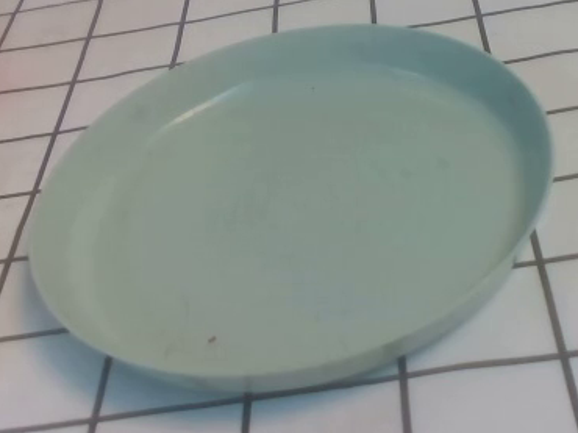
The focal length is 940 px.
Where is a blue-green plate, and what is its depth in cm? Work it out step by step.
Location: (291, 200)
Edge pixels: (31, 270), (551, 150)
Size in the image = √((551 − 31)² + (270 − 150)²) = 534 px
Physical size ≈ 19.6 cm
Distance from the camera = focal length × physical size ÷ size in the image = 940 × 19.6 ÷ 534 = 34.5 cm
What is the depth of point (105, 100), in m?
0.45
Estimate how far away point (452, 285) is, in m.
0.33
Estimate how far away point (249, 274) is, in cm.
34.8
